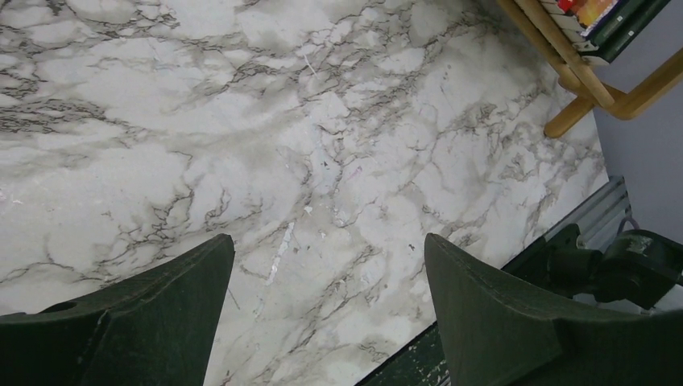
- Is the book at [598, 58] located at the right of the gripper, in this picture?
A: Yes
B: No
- A: Yes
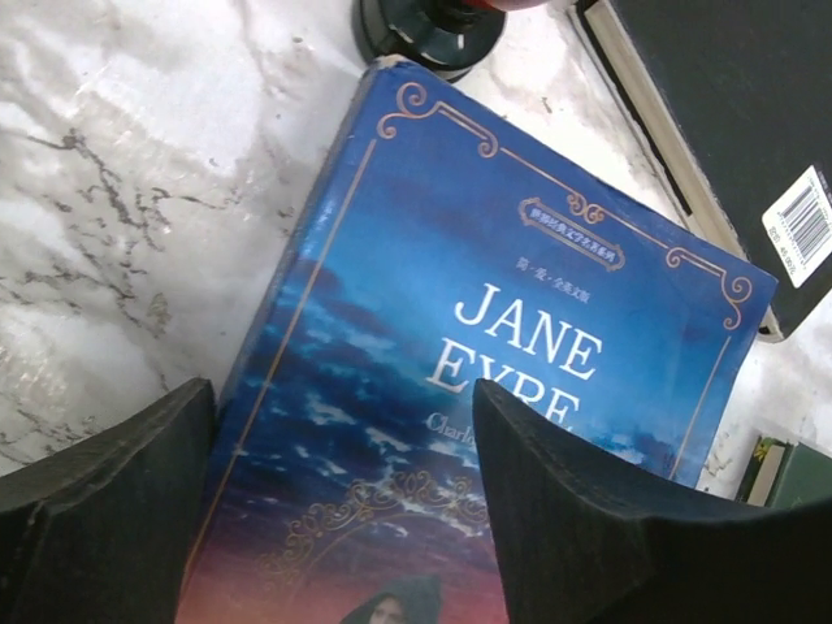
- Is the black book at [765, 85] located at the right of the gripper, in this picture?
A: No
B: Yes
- B: Yes
